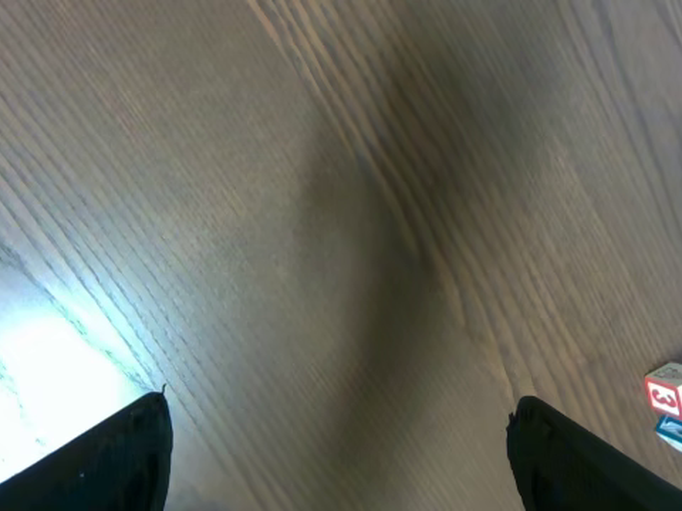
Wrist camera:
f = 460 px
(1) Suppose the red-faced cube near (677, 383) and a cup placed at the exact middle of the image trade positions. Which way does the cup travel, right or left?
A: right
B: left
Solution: A
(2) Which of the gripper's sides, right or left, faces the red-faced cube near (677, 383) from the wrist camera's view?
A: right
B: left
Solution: A
